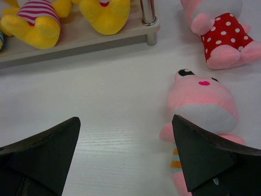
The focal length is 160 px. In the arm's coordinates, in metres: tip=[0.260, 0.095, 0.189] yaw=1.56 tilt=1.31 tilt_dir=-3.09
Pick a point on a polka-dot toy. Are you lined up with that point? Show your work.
Polka-dot toy: at (222, 37)
Going straight down, the gripper lands at: (148, 146)
Gap right in the picture ≈ 0.146 m
Gap up in the picture ≈ 0.166 m
Picture right, in the arm's axes = (cos(yaw), sin(yaw)) = (cos(1.56), sin(1.56)) = (0.011, 1.000)
Picture up, in the arm's axes = (-sin(yaw), cos(yaw)) = (-1.000, 0.011)
Move = gap right × picture right + gap up × picture up = 0.146 × (0.011, 1.000) + 0.166 × (-1.000, 0.011) = (-0.164, 0.148) m
New position = tip + move = (0.260, 0.095) + (-0.164, 0.148) = (0.096, 0.243) m
Distance to move = √((-0.164)² + 0.148²) = 0.221 m
Lined up (within 0.02 m)? 0.221 ≥ 0.02, so no
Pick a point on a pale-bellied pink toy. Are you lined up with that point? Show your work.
Pale-bellied pink toy: at (204, 102)
Going straight down, the gripper lands at: (148, 146)
Gap right in the picture ≈ 0.090 m
Gap up in the picture ≈ 0.041 m
Picture right, in the arm's axes = (cos(yaw), sin(yaw)) = (cos(1.56), sin(1.56)) = (0.011, 1.000)
Picture up, in the arm's axes = (-sin(yaw), cos(yaw)) = (-1.000, 0.011)
Move = gap right × picture right + gap up × picture up = 0.090 × (0.011, 1.000) + 0.041 × (-1.000, 0.011) = (-0.040, 0.090) m
New position = tip + move = (0.260, 0.095) + (-0.040, 0.090) = (0.220, 0.185) m
Distance to move = √((-0.040)² + 0.090²) = 0.098 m
Lined up (within 0.02 m)? 0.098 ≥ 0.02, so no
